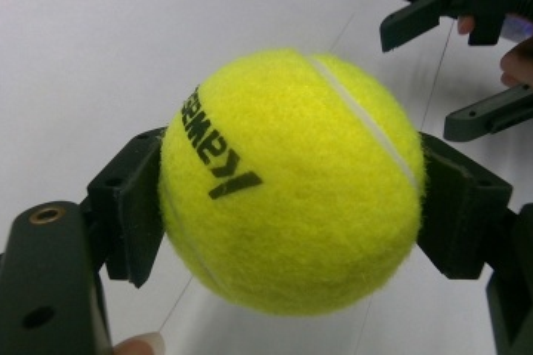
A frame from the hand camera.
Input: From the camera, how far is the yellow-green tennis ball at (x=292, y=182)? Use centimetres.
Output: ~5 cm
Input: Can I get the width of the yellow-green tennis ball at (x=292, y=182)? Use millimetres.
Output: ~50 mm
